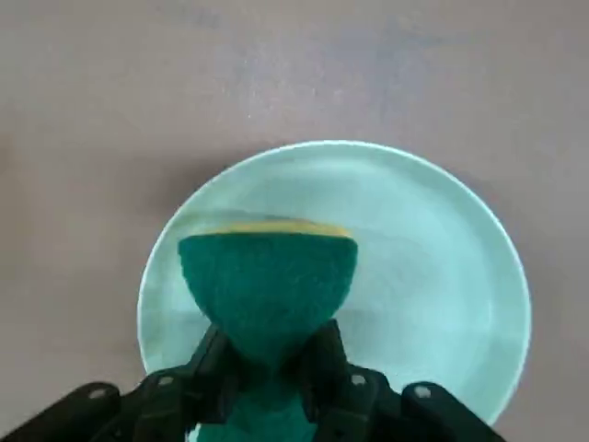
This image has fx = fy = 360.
Q: How far back from the lens is the IKEA plate at <442, 275>?
a: 5 inches b: 10 inches c: 7 inches
A: c: 7 inches
Q: Find out if the sponge at <267, 286> is farther than 8.9 inches from the camera
a: Yes b: No
A: b: No
Q: Depth estimate for point <75, 398>, please.
a: 4 inches b: 12 inches c: 8 inches d: 5 inches
A: a: 4 inches
Q: how far away is point <359, 182> from the camera in this shot
a: 3 inches b: 7 inches c: 13 inches
A: b: 7 inches
Q: From this vantage point, how far off is point <317, 329>?
a: 13 inches b: 5 inches c: 8 inches d: 3 inches
A: b: 5 inches
Q: What's the distance from my viewpoint to point <500, 262>?
a: 4 inches b: 6 inches
A: b: 6 inches
Q: Estimate how far from the lens point <361, 261> is.
a: 7 inches b: 13 inches
A: a: 7 inches
Q: Please report the distance between the lens and point <74, 192>.
a: 5 inches b: 7 inches c: 16 inches d: 11 inches
A: b: 7 inches
